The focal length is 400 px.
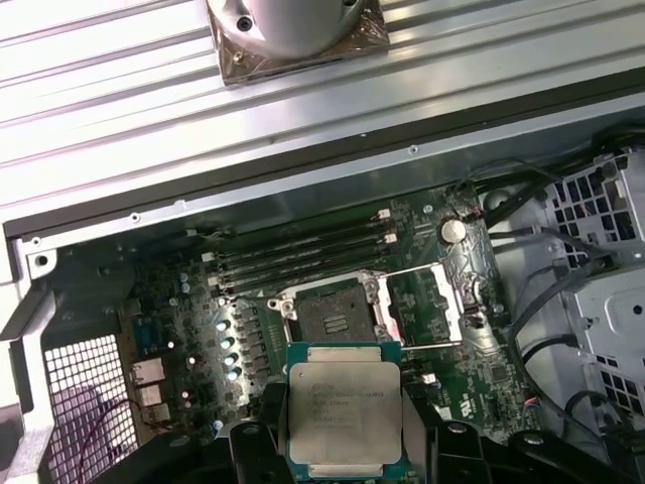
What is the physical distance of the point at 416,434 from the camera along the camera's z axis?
12.8 cm

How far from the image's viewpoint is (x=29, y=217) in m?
0.193

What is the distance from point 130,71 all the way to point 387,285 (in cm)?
31.6

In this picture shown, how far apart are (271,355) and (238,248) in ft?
0.306

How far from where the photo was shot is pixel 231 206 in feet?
0.645

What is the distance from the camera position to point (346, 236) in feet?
1.104

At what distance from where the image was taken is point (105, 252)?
259mm

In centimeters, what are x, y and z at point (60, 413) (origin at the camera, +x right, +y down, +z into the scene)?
(-14.9, 9.6, 22.7)

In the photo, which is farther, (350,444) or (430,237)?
(430,237)

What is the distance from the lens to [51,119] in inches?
14.84

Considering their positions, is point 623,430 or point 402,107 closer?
point 623,430

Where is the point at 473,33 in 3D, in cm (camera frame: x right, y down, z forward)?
(14.4, -20.0, 37.3)

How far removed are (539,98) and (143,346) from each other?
1.059 ft

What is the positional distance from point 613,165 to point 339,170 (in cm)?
20.0

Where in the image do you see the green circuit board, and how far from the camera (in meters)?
(186, 304), 0.337 meters

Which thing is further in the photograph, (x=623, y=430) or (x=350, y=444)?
(x=623, y=430)

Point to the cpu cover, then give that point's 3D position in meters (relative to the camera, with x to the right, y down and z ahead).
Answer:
(430,300), at (0.092, 0.045, 0.333)

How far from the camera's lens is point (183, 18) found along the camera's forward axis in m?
0.385

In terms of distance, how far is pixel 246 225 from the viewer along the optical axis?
13.30 inches
